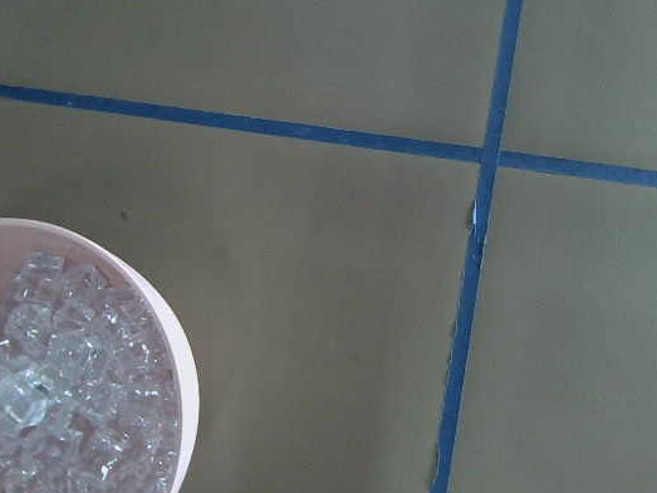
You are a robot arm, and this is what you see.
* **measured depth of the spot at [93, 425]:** 34.3 cm.
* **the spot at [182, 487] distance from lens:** 37.7 cm.
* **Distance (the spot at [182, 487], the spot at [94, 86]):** 27.7 cm.
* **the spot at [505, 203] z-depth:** 36.2 cm.
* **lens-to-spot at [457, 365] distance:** 35.8 cm.
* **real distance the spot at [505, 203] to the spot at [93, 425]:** 28.1 cm.
